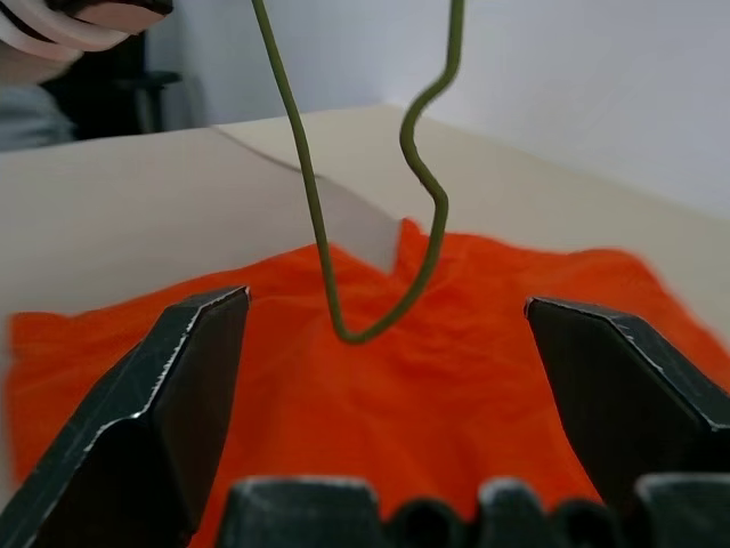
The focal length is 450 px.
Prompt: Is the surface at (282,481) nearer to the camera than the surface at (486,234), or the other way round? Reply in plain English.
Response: Going with the surface at (282,481).

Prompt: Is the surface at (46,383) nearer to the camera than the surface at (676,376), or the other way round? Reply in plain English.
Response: Going with the surface at (676,376).

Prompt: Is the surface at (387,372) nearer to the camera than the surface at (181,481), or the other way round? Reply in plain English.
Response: Going with the surface at (181,481).

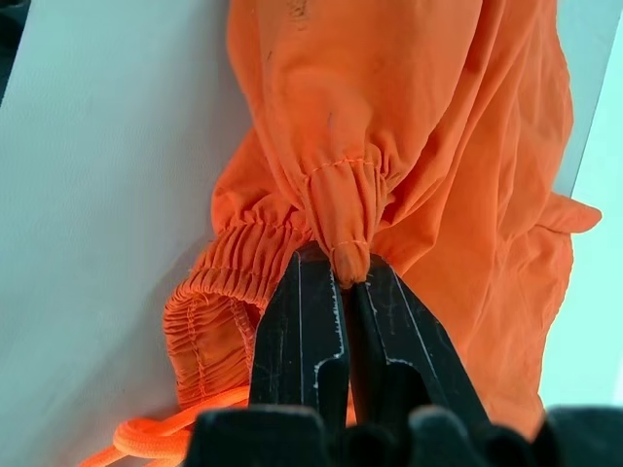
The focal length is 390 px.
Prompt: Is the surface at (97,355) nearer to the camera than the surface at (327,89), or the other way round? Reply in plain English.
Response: Going with the surface at (327,89).

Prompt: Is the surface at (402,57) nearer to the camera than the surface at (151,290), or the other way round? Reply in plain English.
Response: Going with the surface at (402,57).

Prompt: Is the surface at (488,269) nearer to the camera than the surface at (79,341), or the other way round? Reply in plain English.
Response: Going with the surface at (79,341).

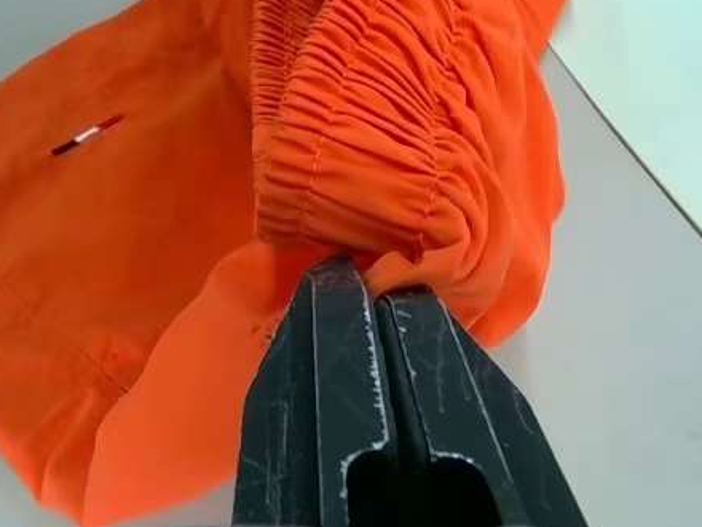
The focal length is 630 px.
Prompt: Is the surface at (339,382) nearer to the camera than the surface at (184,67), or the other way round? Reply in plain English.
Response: Going with the surface at (339,382).

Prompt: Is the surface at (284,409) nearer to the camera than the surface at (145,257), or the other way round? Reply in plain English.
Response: Going with the surface at (284,409).

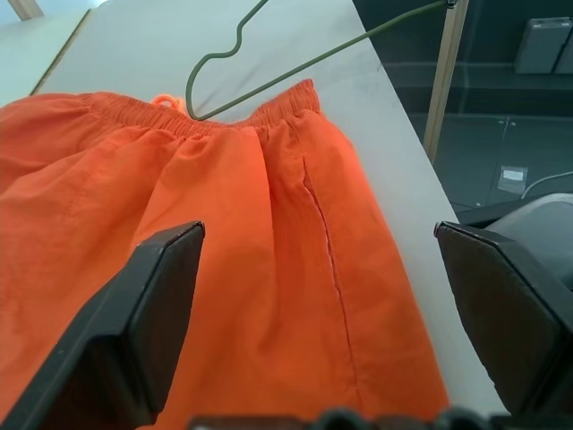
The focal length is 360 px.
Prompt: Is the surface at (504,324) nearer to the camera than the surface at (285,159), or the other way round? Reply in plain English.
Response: Going with the surface at (504,324).

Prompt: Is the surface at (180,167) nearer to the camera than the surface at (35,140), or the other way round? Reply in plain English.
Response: Going with the surface at (180,167).

